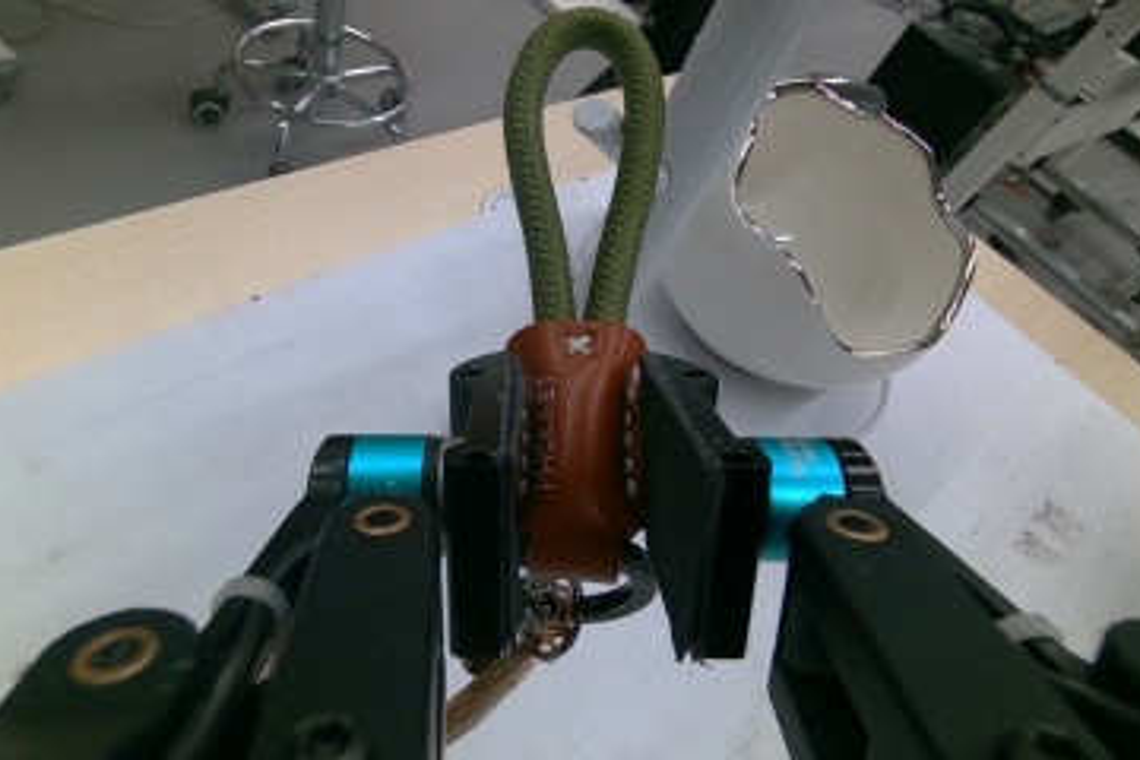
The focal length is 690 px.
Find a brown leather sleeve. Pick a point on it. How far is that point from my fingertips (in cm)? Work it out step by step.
Where the fingertips would meet: at (568, 425), depth ≈ 11.4 cm
Brown leather sleeve: at (577, 356), depth ≈ 9.9 cm
Ahead = object depth − fingertip depth = 9.9 − 11.4 = -1.5 cm
Right of the fingertips ≈ 0.0 cm
Down from the fingertips ≈ -1.1 cm
Total distance = √(ahead² + right² + down²) = √((-1.5)² + 0.0² + (-1.1)²) = 1.9 cm
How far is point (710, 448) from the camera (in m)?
0.076
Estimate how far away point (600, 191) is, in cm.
38.8
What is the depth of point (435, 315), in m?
0.300
